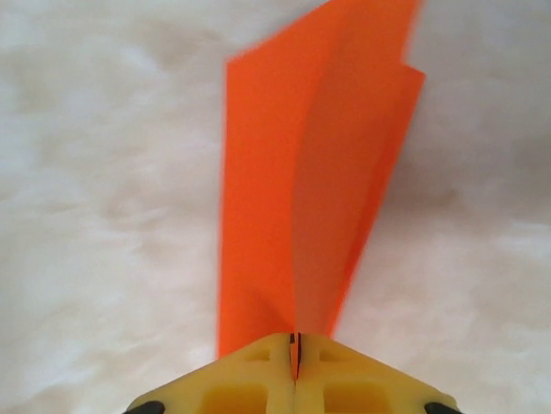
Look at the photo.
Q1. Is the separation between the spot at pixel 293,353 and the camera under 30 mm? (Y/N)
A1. N.

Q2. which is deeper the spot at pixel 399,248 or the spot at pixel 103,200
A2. The spot at pixel 103,200.

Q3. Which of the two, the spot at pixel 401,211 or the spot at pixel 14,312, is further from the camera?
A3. The spot at pixel 14,312.

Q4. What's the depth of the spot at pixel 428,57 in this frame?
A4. About 167 mm.

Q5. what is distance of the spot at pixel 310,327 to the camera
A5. About 177 mm.

